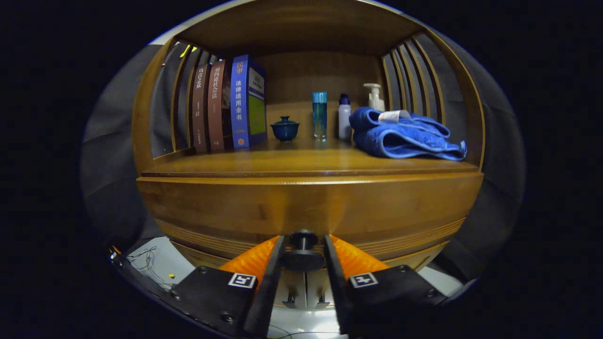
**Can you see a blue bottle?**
Yep

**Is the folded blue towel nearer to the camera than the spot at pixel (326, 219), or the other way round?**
spot at pixel (326, 219)

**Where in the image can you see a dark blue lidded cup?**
(285, 128)

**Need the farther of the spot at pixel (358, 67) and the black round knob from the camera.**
spot at pixel (358, 67)

